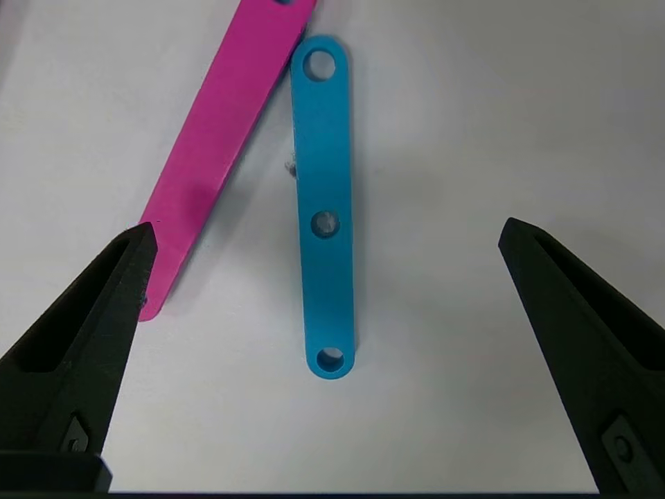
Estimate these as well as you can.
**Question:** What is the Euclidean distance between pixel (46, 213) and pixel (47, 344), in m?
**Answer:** About 0.096 metres

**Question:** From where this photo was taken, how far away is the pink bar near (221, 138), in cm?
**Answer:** About 14.0 centimetres

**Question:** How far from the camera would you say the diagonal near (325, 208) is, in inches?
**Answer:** About 5.9 inches

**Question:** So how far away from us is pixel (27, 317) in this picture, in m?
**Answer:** About 0.169 metres

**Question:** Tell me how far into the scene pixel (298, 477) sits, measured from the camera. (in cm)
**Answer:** About 19.0 centimetres

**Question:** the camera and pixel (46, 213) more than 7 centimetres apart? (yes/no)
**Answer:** Yes

